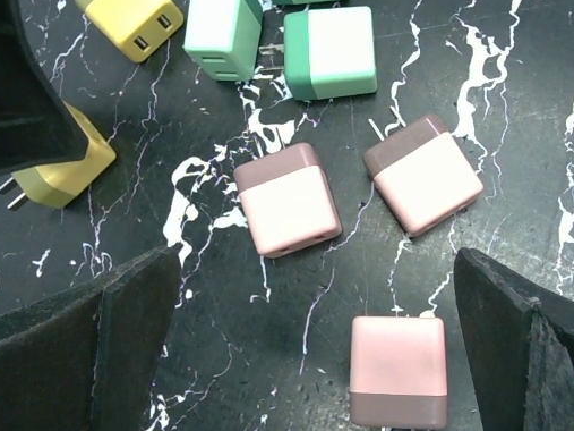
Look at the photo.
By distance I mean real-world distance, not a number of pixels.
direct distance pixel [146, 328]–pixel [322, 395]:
0.134 metres
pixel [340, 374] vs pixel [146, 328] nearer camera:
Pixel [146, 328]
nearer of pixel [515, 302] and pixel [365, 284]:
Pixel [515, 302]
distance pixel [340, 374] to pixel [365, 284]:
0.045 metres
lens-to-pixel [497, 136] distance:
0.238 metres
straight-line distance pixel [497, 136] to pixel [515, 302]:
0.165 metres
